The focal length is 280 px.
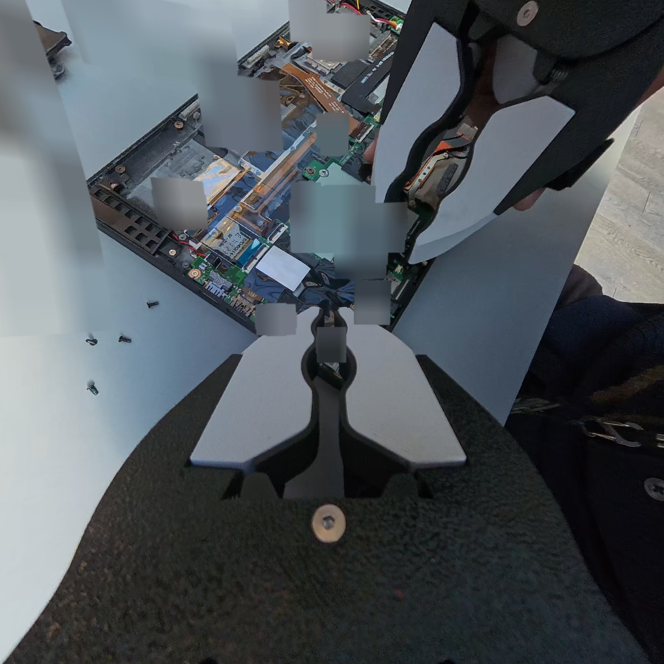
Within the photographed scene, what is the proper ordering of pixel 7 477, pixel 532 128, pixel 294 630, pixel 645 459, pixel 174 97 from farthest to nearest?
pixel 174 97 → pixel 645 459 → pixel 7 477 → pixel 532 128 → pixel 294 630

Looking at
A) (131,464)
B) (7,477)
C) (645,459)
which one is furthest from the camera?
(645,459)

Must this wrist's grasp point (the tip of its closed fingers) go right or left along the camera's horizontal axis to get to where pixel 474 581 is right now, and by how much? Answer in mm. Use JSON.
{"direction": "right", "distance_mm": 22}

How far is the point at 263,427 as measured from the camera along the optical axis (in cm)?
7.0

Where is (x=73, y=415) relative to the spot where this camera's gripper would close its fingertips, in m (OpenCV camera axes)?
(-0.138, 0.055, 0.006)

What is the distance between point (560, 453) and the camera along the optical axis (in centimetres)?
21.9

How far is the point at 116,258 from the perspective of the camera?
17.5cm

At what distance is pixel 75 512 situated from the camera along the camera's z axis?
5.44 inches

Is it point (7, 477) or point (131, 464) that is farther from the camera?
point (7, 477)

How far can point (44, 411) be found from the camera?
0.485 feet

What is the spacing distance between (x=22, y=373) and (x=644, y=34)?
295mm

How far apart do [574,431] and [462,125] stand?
0.26 metres

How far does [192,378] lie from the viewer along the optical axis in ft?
0.53

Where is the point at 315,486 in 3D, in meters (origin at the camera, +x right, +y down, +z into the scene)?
(-0.009, 0.086, 0.156)

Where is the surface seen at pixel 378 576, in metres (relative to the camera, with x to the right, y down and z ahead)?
(0.007, 0.038, 0.043)

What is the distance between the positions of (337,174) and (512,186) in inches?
4.77

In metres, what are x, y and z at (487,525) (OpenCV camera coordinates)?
(0.027, 0.034, 0.049)

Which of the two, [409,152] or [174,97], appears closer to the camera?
[409,152]

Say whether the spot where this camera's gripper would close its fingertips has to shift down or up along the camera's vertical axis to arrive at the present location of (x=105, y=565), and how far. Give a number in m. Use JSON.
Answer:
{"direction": "down", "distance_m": 0.049}

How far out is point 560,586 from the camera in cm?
4.5

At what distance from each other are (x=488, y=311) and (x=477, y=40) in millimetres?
146

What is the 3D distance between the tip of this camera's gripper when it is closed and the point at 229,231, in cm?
9.3

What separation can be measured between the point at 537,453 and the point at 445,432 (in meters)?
0.23

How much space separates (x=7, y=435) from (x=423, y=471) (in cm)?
20.4

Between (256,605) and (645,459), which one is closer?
(256,605)

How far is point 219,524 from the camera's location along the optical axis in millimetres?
49

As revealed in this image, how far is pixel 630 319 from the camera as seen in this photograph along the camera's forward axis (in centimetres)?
29.5
